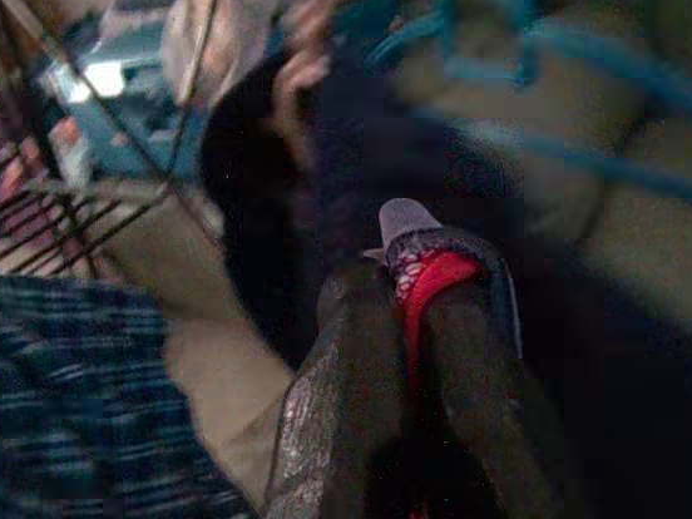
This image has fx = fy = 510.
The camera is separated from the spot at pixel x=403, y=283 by 0.077 meters.
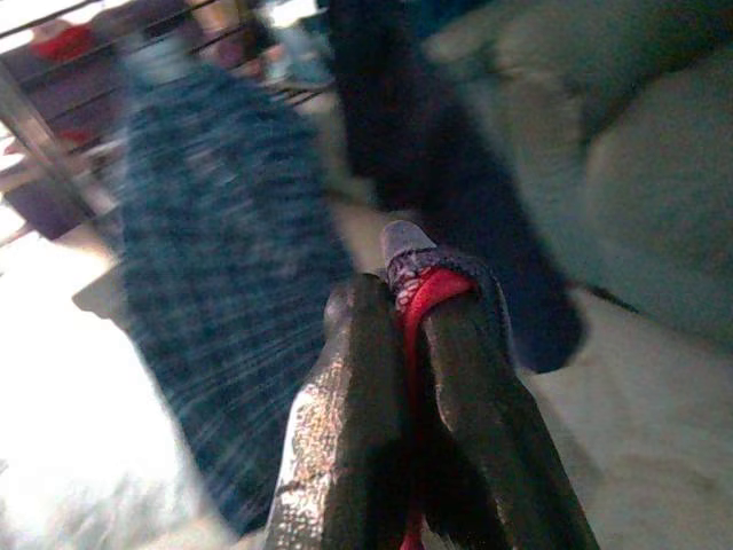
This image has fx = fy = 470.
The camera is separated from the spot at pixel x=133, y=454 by 1.012 meters.
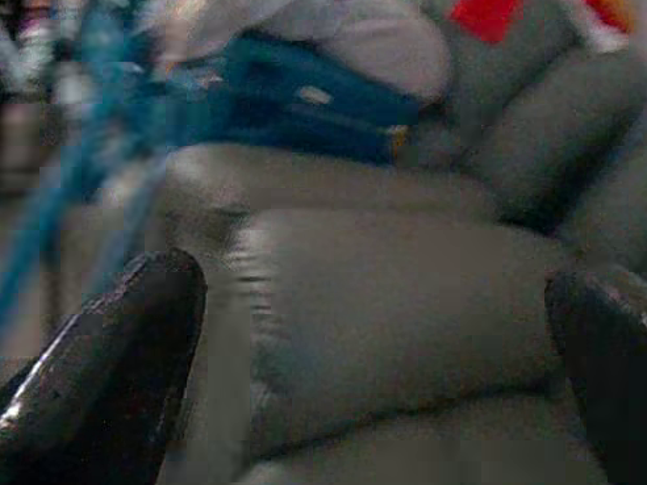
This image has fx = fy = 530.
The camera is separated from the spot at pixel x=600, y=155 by 0.942 meters.
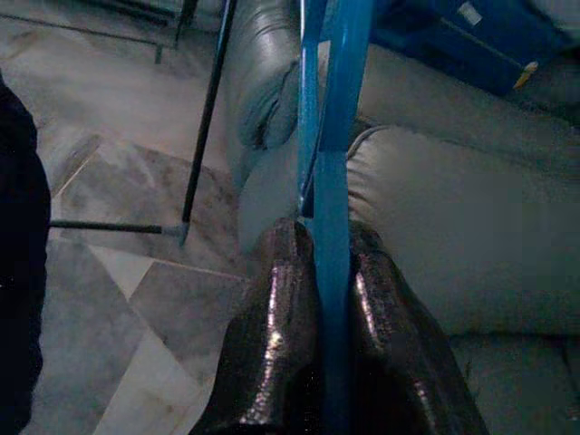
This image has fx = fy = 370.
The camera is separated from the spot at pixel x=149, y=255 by 0.797 meters.
